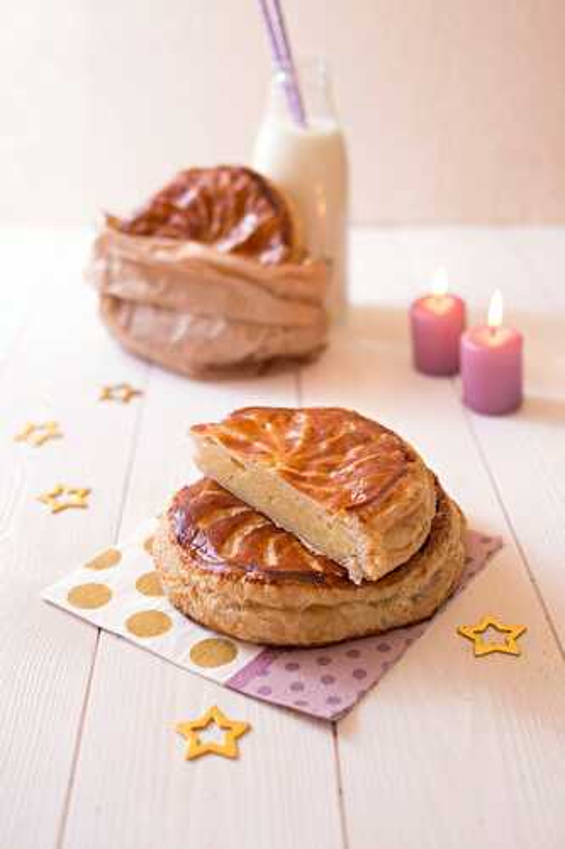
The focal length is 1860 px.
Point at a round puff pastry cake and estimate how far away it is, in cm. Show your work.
Pixel: (289, 574)
Opposite edges: (153, 554), (448, 591)
Size in pixels = √((448 − 153)² + (591 − 554)²) = 297 px
Actual size ≈ 12.7 cm
Depth = focal length × actual size ÷ size in pixels = 1860 × 12.7 ÷ 297 = 79.5 cm
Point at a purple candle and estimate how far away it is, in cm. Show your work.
Pixel: (492, 365)
Opposite edges: (492, 415), (497, 291)
Size in pixels = √((497 − 492)² + (415 − 291)²) = 124 px
Actual size ≈ 6.7 cm
Depth = focal length × actual size ÷ size in pixels = 1860 × 6.7 ÷ 124 = 100.5 cm
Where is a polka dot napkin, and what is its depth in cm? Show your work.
Pixel: (229, 659)
Opposite edges: (43, 595), (392, 663)
Size in pixels = √((392 − 43)² + (663 − 595)²) = 356 px
Actual size ≈ 15.2 cm
Depth = focal length × actual size ÷ size in pixels = 1860 × 15.2 ÷ 356 = 79.4 cm
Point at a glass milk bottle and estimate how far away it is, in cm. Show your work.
Pixel: (311, 168)
Opposite edges: (297, 63), (341, 318)
Size in pixels = √((341 − 297)² + (318 − 63)²) = 259 px
Actual size ≈ 15.4 cm
Depth = focal length × actual size ÷ size in pixels = 1860 × 15.4 ÷ 259 = 110.6 cm
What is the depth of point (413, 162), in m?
1.41
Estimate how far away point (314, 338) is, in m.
1.07
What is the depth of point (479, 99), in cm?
137.9
